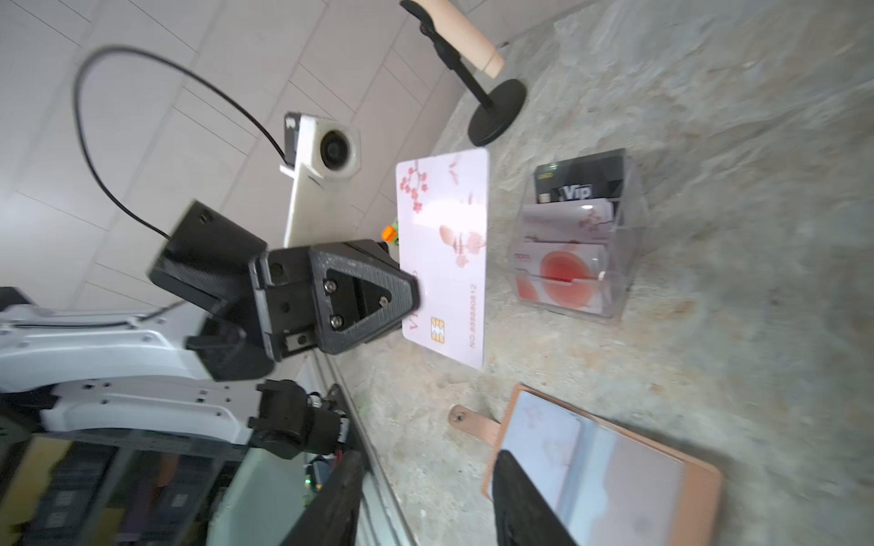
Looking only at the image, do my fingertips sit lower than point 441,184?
Yes.
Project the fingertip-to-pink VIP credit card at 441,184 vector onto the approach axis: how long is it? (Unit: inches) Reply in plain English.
That'd be 3.3 inches.
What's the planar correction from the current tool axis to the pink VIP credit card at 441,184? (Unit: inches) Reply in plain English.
Correction is 0.3 inches right and 2.6 inches up.
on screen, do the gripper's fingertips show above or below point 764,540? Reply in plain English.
In the camera image, the gripper's fingertips are above point 764,540.
